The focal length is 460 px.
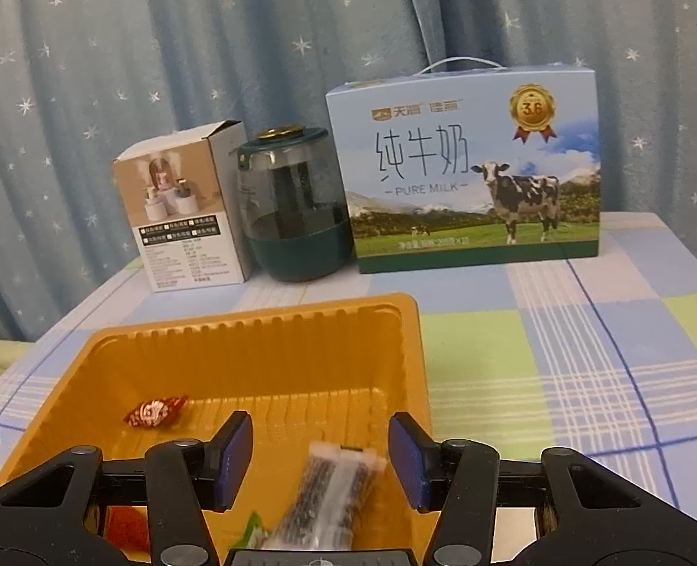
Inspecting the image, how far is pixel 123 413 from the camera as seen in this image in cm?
35.1

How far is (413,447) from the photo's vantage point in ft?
0.340

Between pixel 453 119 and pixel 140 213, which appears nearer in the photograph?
pixel 453 119

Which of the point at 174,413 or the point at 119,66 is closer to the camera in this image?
the point at 174,413

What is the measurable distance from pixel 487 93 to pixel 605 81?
11.16 inches

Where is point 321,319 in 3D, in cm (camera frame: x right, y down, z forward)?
(-2.0, 2.6, 33.3)

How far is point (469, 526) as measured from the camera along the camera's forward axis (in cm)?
6.3

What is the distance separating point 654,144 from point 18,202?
126.7 cm

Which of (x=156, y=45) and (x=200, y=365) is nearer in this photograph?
(x=200, y=365)

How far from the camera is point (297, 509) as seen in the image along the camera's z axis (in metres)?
0.235

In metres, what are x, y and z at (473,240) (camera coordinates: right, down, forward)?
(0.134, -0.047, 0.488)

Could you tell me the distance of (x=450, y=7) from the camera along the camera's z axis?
58.0cm

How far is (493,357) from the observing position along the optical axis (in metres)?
0.363

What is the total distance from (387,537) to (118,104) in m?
0.782

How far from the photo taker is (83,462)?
0.245ft

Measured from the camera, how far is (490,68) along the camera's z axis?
1.483ft

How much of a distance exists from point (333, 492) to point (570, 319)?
26.6cm

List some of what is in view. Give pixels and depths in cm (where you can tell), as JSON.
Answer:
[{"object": "dark red wrapped candy", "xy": [155, 411], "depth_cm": 33.6}, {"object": "orange plastic tray", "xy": [260, 329], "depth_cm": 34.0}, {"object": "blue milk carton", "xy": [471, 173], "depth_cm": 45.7}, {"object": "bright red candy", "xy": [127, 528], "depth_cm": 21.5}, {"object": "dark green glass jar", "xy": [297, 210]}, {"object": "white humidifier box", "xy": [185, 216], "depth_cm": 53.0}]
